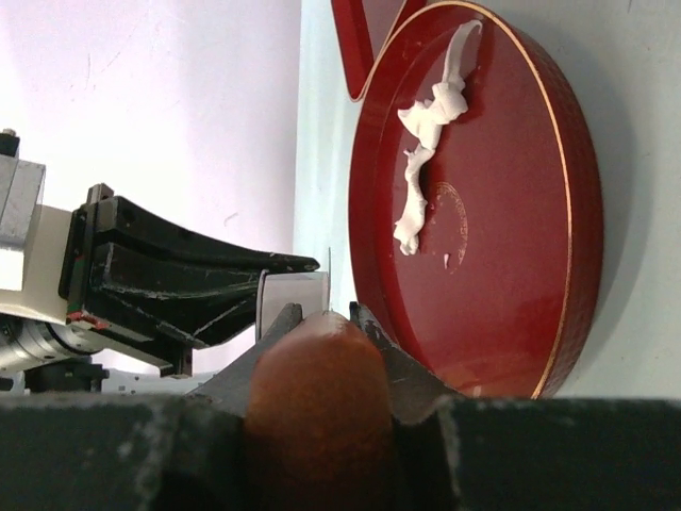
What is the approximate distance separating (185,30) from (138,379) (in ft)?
1.800

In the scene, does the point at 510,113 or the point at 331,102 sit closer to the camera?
the point at 510,113

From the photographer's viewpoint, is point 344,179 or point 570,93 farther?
point 344,179

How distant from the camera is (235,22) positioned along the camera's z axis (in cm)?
75.1

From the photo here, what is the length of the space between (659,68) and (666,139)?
2.9cm

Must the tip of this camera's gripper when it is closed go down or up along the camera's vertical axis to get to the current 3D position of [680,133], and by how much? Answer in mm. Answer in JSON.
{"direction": "up", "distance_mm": 65}

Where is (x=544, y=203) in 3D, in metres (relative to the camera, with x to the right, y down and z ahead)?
(0.108, -0.027, 0.246)

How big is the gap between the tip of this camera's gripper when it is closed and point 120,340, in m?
0.137

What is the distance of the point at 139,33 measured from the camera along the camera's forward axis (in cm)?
71.8

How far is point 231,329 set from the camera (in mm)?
275

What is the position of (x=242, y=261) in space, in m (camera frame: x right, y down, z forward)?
(-0.055, 0.003, 0.255)

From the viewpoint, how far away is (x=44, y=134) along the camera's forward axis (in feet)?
2.428

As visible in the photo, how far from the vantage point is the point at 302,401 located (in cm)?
6.0

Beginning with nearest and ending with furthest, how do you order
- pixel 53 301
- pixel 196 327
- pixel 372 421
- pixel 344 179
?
pixel 372 421 → pixel 53 301 → pixel 196 327 → pixel 344 179

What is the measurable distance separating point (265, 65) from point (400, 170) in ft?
1.605

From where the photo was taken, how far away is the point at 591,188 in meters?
0.208

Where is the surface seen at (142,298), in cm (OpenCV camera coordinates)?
(-9.9, 2.2, 22.6)

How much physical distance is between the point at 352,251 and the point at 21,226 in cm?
34.0

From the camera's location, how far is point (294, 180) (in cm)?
91.3

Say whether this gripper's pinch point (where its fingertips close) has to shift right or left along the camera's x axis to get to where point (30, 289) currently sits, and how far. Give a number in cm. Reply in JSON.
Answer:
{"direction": "left", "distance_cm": 12.9}

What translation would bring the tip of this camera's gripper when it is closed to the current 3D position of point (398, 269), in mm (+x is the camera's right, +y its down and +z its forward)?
(58, -4, 282)

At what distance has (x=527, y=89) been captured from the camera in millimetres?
252

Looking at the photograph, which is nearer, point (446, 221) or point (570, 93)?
point (570, 93)

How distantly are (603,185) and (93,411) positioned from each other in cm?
23.2

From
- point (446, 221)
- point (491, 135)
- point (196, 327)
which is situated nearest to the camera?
point (196, 327)

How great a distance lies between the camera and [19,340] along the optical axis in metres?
0.246

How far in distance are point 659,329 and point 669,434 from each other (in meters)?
0.192
